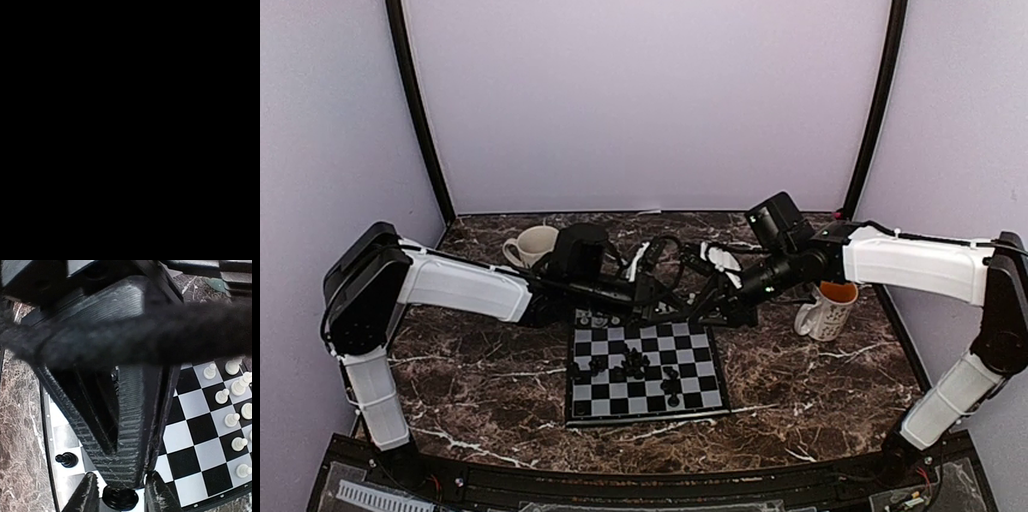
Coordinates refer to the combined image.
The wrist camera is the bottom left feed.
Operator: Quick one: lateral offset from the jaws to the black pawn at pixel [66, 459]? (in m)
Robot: Left 0.061 m.
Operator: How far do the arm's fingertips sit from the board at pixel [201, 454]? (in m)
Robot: 0.155 m.
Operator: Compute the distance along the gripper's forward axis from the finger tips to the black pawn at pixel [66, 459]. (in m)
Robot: 0.091 m.
